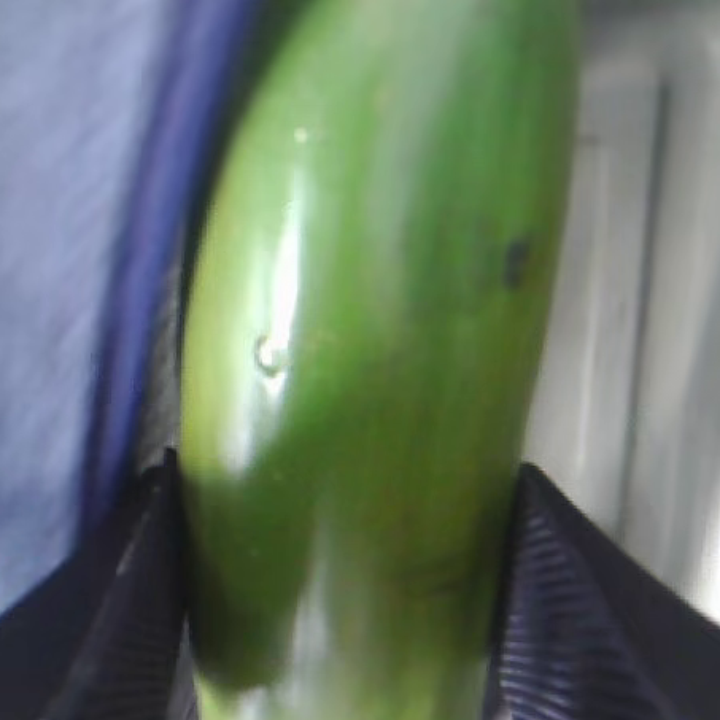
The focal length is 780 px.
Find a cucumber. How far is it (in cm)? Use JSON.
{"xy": [371, 286], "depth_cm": 8.5}
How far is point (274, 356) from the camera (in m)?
0.089
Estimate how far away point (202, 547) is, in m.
0.104
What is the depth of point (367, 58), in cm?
7.9
